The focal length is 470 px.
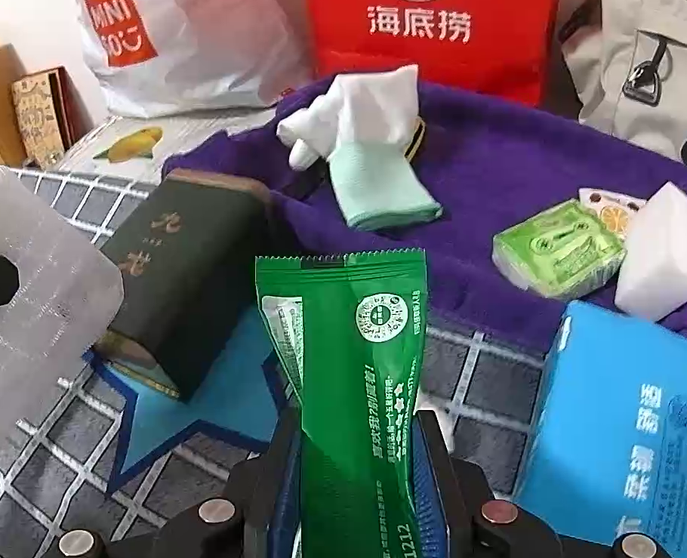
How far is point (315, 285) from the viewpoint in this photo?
0.472 feet

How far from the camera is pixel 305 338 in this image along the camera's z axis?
0.133m

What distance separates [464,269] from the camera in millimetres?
236

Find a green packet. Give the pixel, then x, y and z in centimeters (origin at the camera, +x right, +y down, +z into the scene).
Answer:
(356, 433), at (0.3, 3.9, 11.4)

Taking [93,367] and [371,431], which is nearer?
[371,431]

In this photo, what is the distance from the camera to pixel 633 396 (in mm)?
157

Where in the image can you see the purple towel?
(507,169)

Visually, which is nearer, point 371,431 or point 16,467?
point 371,431

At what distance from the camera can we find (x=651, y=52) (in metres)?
0.290

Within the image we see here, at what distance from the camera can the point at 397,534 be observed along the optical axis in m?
0.098

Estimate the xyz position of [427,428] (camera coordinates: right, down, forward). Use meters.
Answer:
(0.020, 0.036, 0.106)

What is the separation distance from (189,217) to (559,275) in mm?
211

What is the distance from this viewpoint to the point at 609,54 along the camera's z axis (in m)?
0.322

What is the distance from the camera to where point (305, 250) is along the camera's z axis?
291 millimetres

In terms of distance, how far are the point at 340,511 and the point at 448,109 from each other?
0.366 m

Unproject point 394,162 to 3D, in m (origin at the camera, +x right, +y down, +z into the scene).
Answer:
(0.035, -0.081, 0.316)

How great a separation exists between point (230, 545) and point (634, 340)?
18.2cm

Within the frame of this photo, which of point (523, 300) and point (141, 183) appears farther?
point (141, 183)

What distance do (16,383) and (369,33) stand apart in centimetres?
39.9
